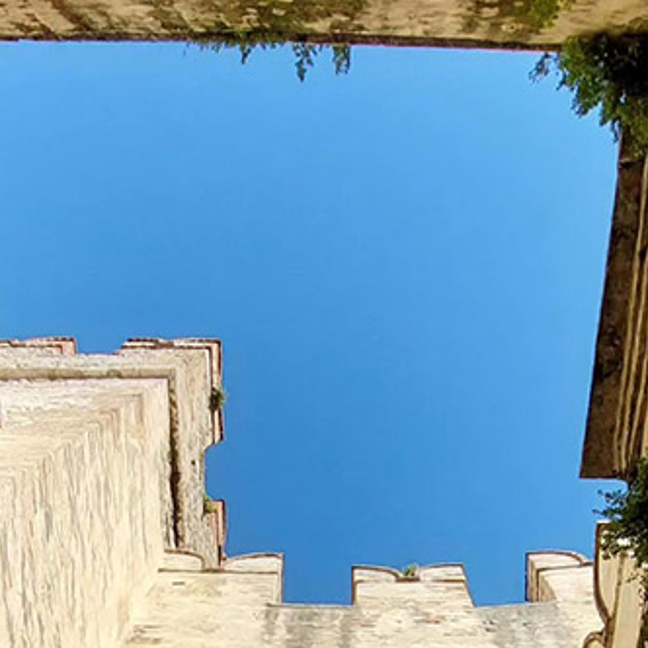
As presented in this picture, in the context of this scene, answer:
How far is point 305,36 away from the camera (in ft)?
12.4

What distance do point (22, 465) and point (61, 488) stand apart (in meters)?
0.65

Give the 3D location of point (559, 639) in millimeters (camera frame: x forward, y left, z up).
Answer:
(8847, -2082, -2817)

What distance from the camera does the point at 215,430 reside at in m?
14.8

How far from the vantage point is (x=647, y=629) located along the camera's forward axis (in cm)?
433

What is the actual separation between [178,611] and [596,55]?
6.94 meters

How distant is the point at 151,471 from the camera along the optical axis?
10.1m

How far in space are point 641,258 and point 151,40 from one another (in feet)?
7.96

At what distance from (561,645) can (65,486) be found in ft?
15.6

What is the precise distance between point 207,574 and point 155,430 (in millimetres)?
1618

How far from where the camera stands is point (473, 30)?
3778 millimetres

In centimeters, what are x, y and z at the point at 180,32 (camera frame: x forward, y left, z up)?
(375, 56, 112)

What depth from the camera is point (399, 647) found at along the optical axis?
8.62 metres

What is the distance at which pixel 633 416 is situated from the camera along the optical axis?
15.6ft

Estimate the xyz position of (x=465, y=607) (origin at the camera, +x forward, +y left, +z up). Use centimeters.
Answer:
(972, -138, -280)

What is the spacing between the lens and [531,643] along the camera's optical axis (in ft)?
28.7

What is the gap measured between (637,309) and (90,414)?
4.89 meters

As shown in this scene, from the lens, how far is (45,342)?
1320 centimetres
